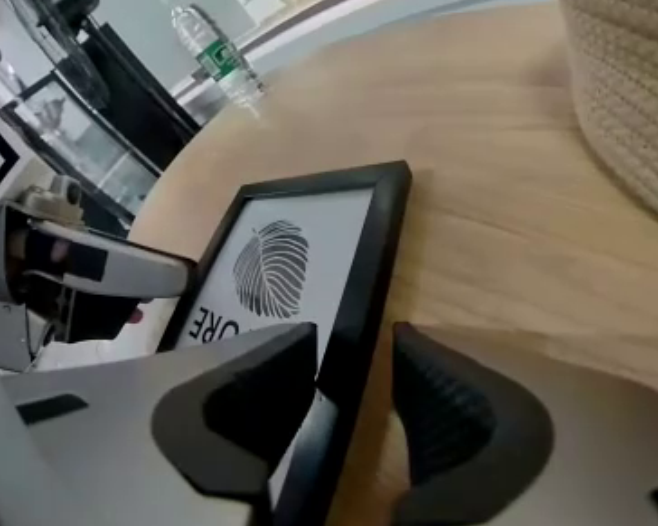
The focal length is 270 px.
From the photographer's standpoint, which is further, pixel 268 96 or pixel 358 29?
pixel 358 29

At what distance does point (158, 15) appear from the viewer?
1.20 meters

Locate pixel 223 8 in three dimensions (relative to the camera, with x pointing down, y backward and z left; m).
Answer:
(-1.402, -1.089, 0.663)

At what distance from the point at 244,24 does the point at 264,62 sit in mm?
375

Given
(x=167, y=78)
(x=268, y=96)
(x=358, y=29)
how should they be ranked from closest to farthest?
(x=268, y=96), (x=358, y=29), (x=167, y=78)

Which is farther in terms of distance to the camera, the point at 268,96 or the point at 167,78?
the point at 167,78

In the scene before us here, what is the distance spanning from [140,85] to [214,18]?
63.4 centimetres

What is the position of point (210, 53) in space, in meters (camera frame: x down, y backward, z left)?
(-0.317, -0.334, 0.199)

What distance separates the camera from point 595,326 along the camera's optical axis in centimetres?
8.2

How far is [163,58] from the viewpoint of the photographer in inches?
62.03

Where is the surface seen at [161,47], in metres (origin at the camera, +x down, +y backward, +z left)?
(-1.501, -1.475, 1.319)

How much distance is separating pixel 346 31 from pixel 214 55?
2.870 ft

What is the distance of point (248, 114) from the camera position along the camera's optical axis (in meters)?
0.40

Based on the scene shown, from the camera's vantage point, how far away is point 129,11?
3.942 feet

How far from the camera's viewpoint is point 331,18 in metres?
0.87

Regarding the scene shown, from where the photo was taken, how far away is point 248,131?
35.5 centimetres

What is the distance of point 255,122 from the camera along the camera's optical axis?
1.183 ft

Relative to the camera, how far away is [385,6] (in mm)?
725

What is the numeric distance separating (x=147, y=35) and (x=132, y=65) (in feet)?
2.92

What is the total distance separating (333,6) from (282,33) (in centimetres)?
35.4

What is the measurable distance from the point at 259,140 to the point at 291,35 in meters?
1.22

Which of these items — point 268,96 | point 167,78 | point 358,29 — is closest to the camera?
point 268,96
